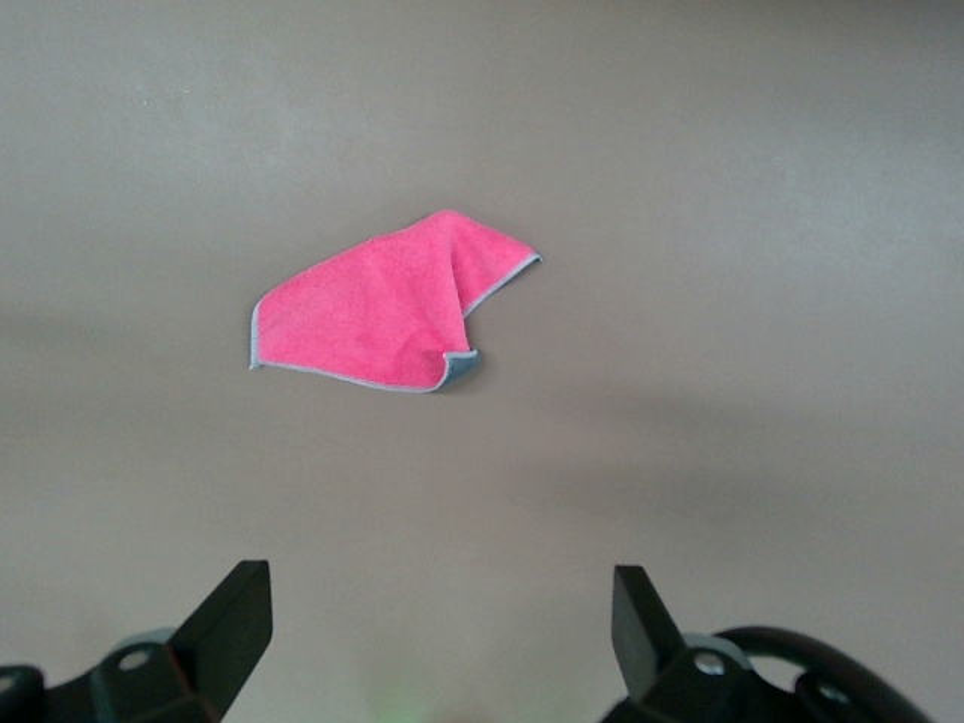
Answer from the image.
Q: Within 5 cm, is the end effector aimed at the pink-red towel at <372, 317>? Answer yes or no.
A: no
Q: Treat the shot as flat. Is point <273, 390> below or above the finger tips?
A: above
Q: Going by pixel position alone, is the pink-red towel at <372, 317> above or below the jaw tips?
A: above
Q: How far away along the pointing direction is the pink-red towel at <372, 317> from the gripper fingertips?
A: 404 mm
